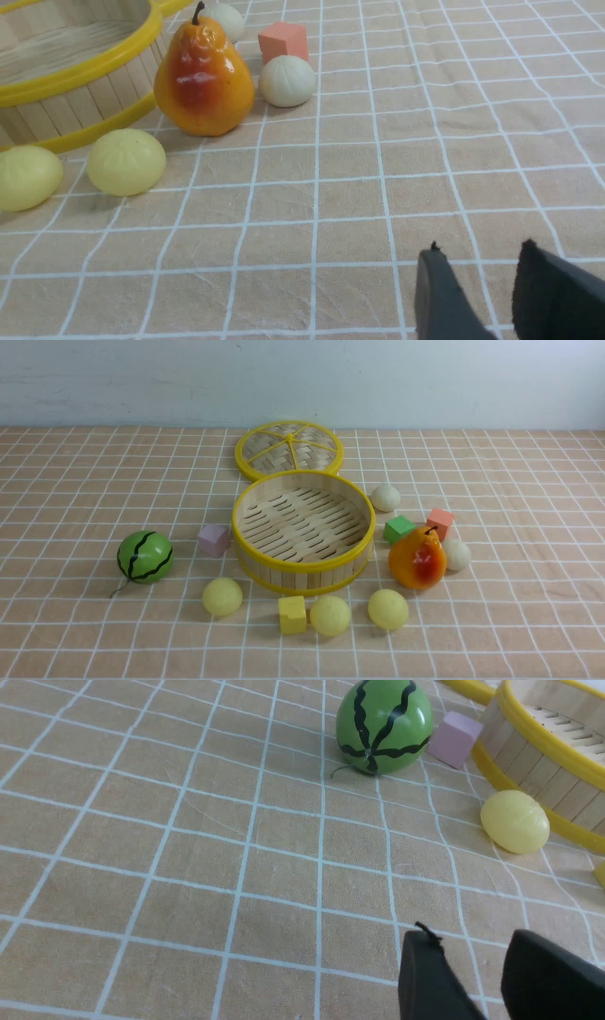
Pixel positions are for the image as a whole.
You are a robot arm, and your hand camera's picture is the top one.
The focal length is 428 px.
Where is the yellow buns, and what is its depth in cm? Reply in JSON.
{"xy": [28, 176], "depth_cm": 31.4}
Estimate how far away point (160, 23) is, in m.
0.406
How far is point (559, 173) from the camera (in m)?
0.266
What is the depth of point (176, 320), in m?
0.242
